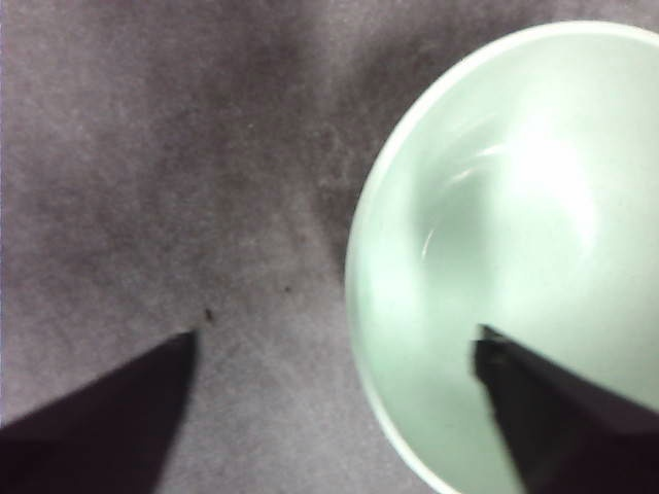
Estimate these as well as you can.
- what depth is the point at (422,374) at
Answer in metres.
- 0.164 metres, roughly.
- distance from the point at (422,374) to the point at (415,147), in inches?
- About 3.1 inches apart.
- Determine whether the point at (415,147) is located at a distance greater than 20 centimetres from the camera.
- no
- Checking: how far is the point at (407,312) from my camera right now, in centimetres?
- It's about 17.5 centimetres away.
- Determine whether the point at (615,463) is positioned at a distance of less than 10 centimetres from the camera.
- yes
